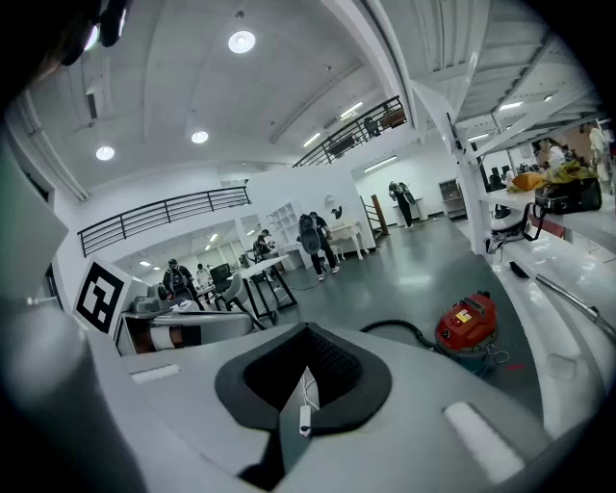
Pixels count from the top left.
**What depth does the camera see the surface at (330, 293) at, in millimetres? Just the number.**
2077

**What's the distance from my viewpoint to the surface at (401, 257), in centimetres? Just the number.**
222.7

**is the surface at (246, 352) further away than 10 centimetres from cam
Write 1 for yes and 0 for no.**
0

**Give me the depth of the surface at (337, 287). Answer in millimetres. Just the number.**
2175

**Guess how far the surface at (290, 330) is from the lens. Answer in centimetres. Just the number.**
9.2

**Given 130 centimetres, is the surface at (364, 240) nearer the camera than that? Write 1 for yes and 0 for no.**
0

